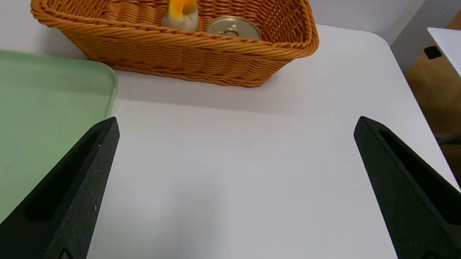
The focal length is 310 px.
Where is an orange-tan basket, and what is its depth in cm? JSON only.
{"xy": [101, 3], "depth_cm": 42.5}
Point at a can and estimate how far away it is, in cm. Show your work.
Location: (228, 25)
Edges: (209, 23), (258, 29)
Apparent size = √((258 - 209)² + (29 - 23)²) = 49 px
Real size ≈ 6.2 cm
Depth = focal length × real size / apparent size = 310 × 6.2 / 49 = 39.2 cm
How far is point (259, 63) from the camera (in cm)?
34.0
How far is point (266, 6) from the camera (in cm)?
44.4
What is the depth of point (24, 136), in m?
0.308
